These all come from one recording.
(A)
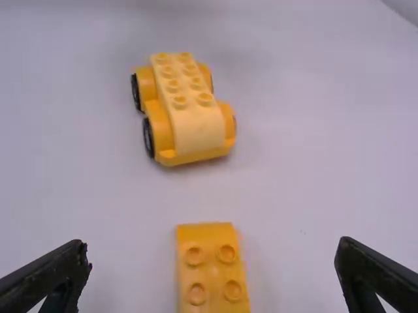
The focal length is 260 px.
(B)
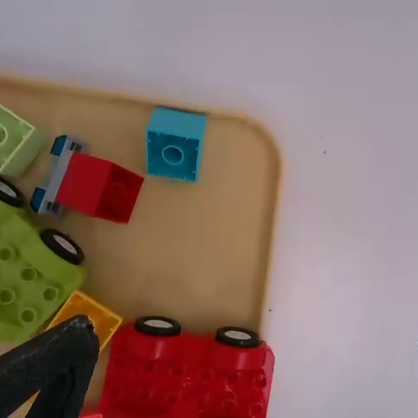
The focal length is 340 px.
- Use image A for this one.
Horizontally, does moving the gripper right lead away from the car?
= Yes
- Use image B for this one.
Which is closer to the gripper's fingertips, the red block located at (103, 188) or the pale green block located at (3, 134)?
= red block
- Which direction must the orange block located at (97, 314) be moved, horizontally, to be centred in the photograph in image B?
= right
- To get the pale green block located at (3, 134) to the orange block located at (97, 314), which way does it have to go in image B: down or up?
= down
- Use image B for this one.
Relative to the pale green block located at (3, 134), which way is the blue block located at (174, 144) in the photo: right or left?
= right
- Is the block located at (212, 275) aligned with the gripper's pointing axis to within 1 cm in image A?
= No
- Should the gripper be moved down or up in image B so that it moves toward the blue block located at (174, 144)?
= up
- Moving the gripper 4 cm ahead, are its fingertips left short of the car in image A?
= Yes
